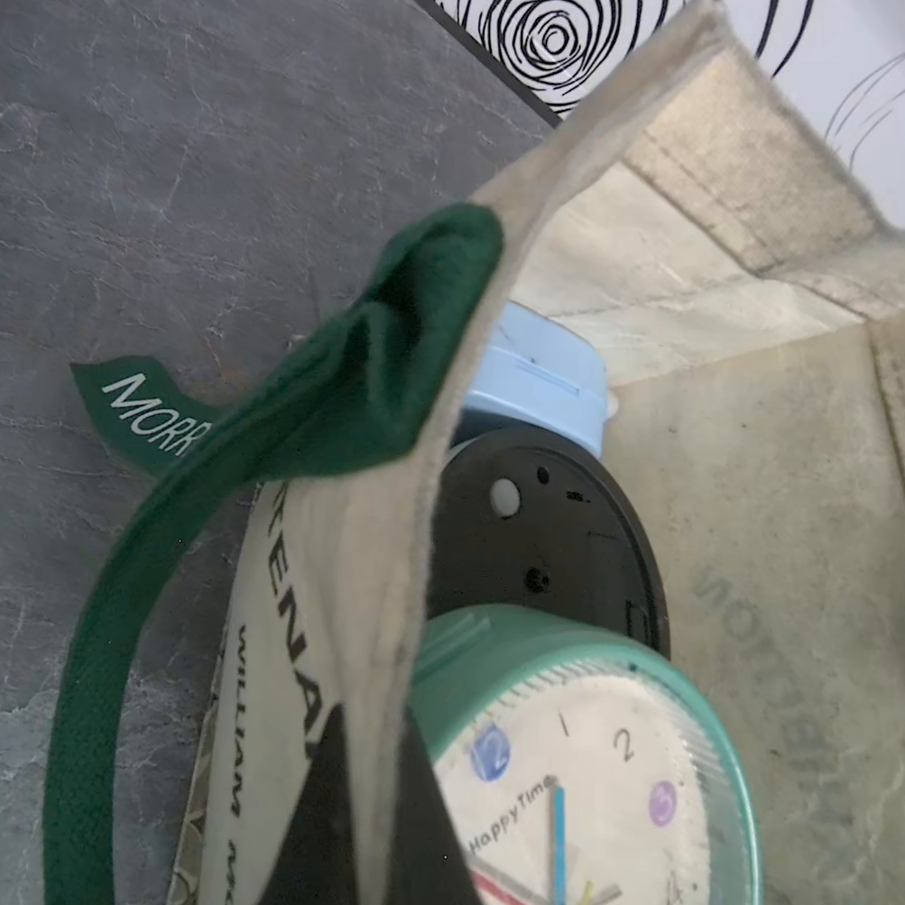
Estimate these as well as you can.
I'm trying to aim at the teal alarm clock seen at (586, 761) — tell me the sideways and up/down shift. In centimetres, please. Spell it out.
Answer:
right by five centimetres / down by six centimetres
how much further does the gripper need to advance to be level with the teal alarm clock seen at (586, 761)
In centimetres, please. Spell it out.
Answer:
three centimetres
